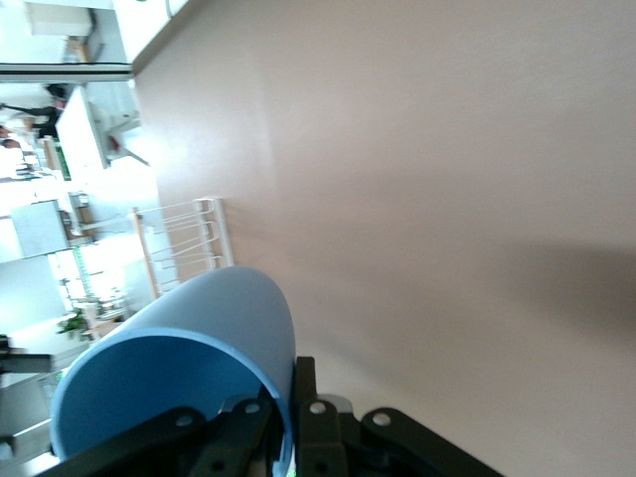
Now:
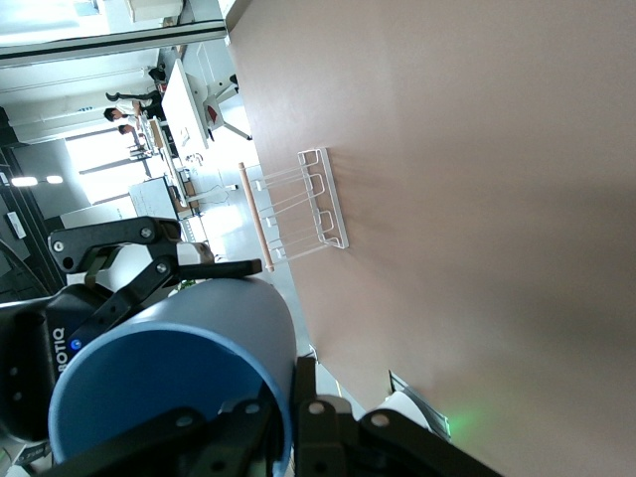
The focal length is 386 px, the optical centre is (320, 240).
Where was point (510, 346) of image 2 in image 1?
[362, 382]
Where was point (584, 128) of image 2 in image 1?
[398, 214]
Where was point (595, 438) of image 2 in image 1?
hidden
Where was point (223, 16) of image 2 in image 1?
[129, 60]
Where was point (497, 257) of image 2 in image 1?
[350, 307]
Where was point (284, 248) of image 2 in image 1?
hidden
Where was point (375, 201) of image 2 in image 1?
[259, 251]
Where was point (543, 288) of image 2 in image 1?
[381, 334]
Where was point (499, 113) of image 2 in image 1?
[346, 193]
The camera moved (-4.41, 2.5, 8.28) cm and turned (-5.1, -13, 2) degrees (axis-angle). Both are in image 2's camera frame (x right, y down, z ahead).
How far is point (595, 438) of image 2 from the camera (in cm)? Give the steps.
In image 1: hidden, so can't triangulate
Depth ≈ 44.2 cm
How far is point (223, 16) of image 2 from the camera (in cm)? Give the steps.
In image 1: (129, 60)
Lens distortion: small
With the camera's turn undone = (129, 60) rotated by (5.1, 13, -2) degrees = (217, 39)
Disparity in y = 39 - 16 = 23 px
Pixels from centre = 39 - 240 = -201 px
Depth = (focal length * move down - pixels from centre * move ahead) / disparity = (386 * 2.5 - (-201) * 8.28) / 23 = (965 - (-1664.28)) / 23 = 2629.28 / 23 = 114.3 cm
